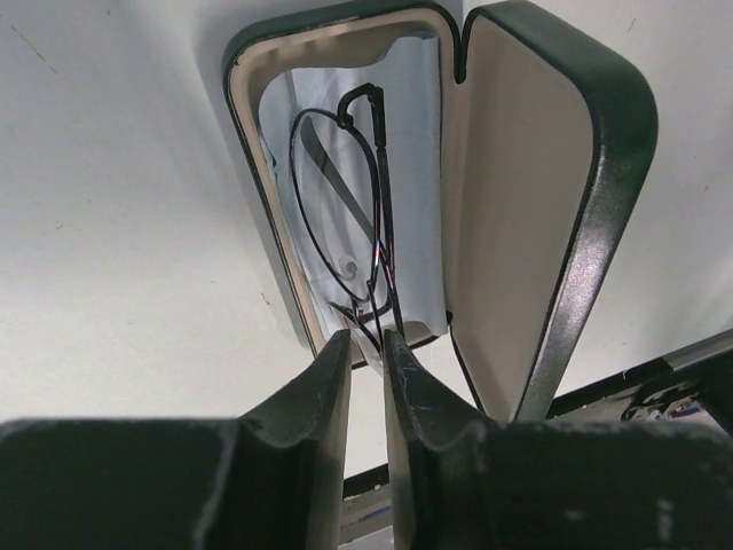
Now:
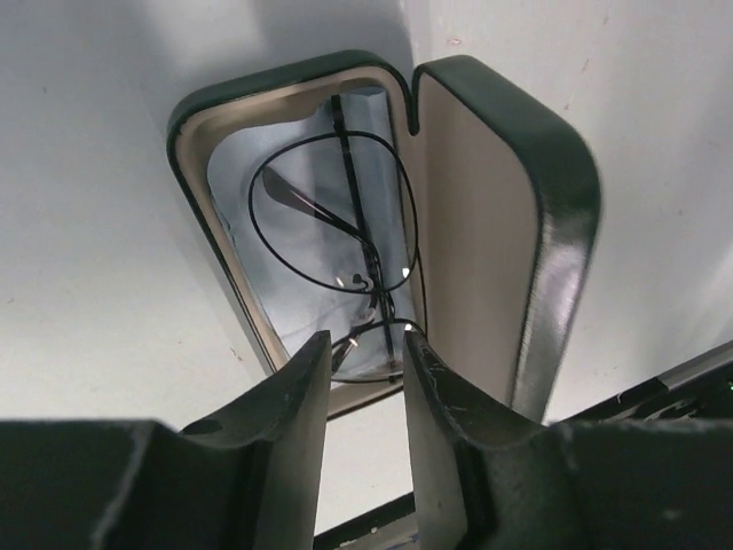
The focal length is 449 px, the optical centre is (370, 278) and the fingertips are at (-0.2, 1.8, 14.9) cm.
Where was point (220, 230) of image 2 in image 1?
[265, 169]
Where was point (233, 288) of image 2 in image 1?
[272, 231]
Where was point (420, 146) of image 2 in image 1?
[465, 95]
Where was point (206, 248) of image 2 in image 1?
[249, 187]
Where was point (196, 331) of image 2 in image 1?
[228, 271]
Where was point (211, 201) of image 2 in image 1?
[259, 138]
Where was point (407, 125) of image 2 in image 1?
[453, 73]
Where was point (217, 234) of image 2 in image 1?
[262, 174]
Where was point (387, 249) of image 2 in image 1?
[423, 200]
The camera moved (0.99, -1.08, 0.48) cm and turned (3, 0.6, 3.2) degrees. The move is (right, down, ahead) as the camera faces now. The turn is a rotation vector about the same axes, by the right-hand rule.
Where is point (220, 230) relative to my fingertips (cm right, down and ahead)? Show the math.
In image 1: (265, 169)
Lens distortion: small
Without the rotation = (265, 169) rotated by (-3, -0.6, -3.2) degrees = (256, 199)
Parallax in x = 256 - 220 = 36 px
Pixels from centre = 256 - 370 = -114 px
Depth = (focal length * move right - pixels from centre * move ahead) / parallax = (449 * 0.99 - (-114) * 0.48) / 36 = (444.51 - (-54.72)) / 36 = 499.23 / 36 = 13.9 cm
Right of the camera = (x - centre x) * depth / focal length = (220 - 370) * 13.9 / 449 = -4.6 cm
Down from the camera = (y - centre y) * depth / focal length = (230 - 278) * 13.9 / 449 = -1.5 cm
Offset = (right, down, depth) - fingertips = (-4.6, -1.5, 13.9) - (-0.2, 1.8, 14.9) = (-4.4, -3.3, -1.0) cm
Between the fingers? no
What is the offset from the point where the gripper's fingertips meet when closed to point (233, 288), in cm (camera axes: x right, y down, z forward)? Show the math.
In image 1: (272, 231)
Lens distortion: small
Without the rotation = (272, 231) rotated by (-3, -0.6, -3.2) degrees = (266, 260)
Parallax in x = 266 - 233 = 33 px
Pixels from centre = 266 - 370 = -104 px
Depth = (focal length * move right - pixels from centre * move ahead) / parallax = (449 * 0.99 - (-104) * 0.48) / 33 = (444.51 - (-49.92)) / 33 = 494.43 / 33 = 15.0 cm
Right of the camera = (x - centre x) * depth / focal length = (233 - 370) * 15.0 / 449 = -4.6 cm
Down from the camera = (y - centre y) * depth / focal length = (288 - 278) * 15.0 / 449 = 0.3 cm
Offset = (right, down, depth) - fingertips = (-4.6, 0.3, 15.0) - (-0.2, 1.8, 14.9) = (-4.4, -1.5, 0.1) cm
Between the fingers? maybe
